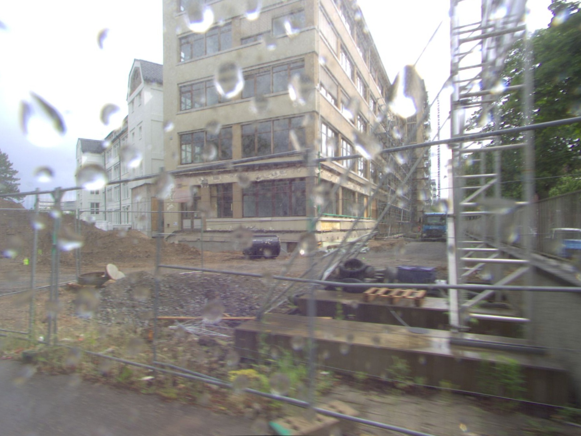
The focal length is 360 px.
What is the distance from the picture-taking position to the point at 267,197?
30.7 m

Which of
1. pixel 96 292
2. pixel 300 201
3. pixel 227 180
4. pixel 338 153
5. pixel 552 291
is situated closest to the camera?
pixel 552 291

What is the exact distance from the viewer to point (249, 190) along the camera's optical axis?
28.0m

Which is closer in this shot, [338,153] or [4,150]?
[338,153]

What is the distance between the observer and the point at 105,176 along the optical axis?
74906 millimetres

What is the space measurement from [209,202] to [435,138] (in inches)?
872

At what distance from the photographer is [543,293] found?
412 cm

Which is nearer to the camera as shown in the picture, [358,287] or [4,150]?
[358,287]

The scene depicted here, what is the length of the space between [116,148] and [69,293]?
68.0 meters

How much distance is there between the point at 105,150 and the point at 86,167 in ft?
19.1

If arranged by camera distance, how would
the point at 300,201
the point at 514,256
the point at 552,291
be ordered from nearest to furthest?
1. the point at 552,291
2. the point at 514,256
3. the point at 300,201

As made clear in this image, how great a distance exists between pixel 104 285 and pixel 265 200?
75.1ft

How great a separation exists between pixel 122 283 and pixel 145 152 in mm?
35211

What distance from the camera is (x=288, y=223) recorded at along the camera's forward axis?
80.9ft

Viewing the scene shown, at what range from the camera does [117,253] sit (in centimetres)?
1639

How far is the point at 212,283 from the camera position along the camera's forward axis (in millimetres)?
7008

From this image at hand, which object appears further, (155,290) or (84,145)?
(84,145)

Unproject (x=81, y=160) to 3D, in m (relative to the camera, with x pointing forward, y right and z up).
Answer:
(77.38, -46.83, 12.31)

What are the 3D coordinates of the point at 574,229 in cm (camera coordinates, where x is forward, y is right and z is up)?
(363, 274, -11)

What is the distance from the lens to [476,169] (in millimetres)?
22994

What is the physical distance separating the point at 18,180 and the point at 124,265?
73.5 meters

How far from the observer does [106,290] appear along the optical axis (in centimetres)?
717

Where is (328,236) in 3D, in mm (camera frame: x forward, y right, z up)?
(26506, 2785, -1329)
